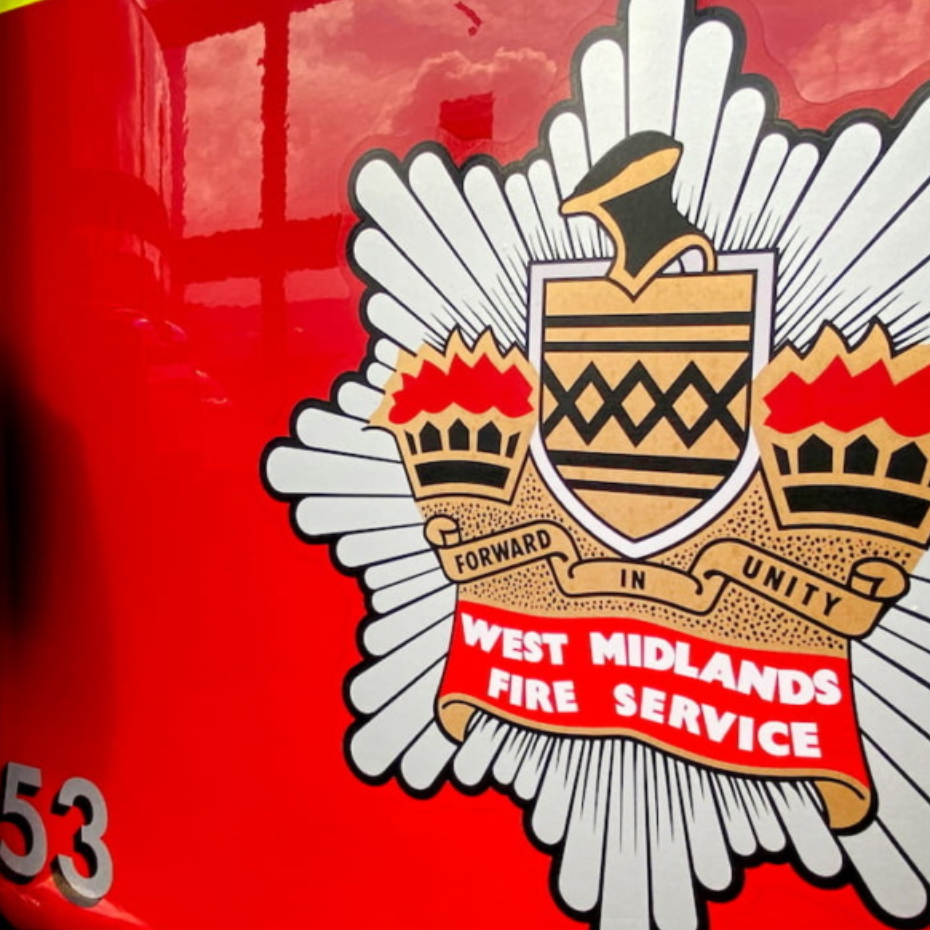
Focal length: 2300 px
How far off is the starburst emblem located at column 737, row 483 from whoever took this picture? Report lengths in m. Number only.
Answer: 0.735
